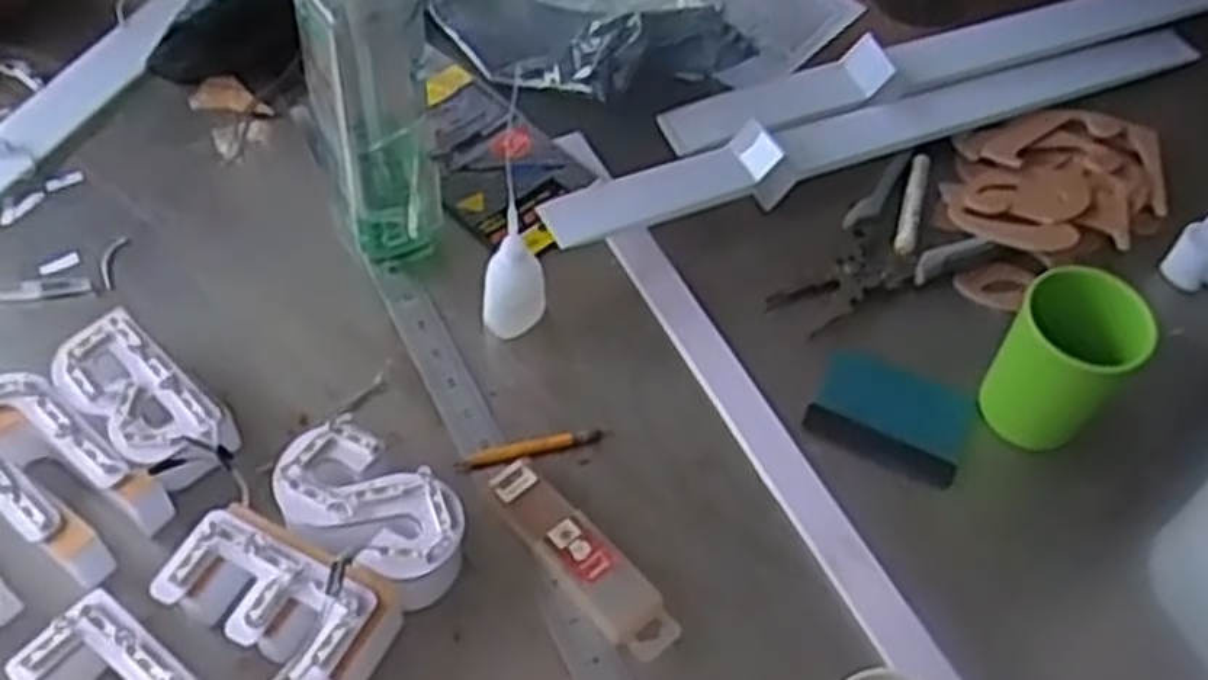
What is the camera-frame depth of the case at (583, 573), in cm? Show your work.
Edge pixels: (498, 471), (665, 649)
True span across the line of sight ≈ 14.0 cm
Span in the image = √((665 - 498)² + (649 - 471)²) = 244 px
Focal length ≈ 1140 px
Depth = focal length · true span / span in the image = 1140 · 14.0 / 244 = 65.4 cm
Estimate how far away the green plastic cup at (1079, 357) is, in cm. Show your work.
Edge pixels: (1128, 282), (988, 426)
True span across the line of sight ≈ 12.2 cm
Span in the image = √((1128 - 988)² + (426 - 282)²) = 201 px
Depth = focal length · true span / span in the image = 1140 · 12.2 / 201 = 69.2 cm
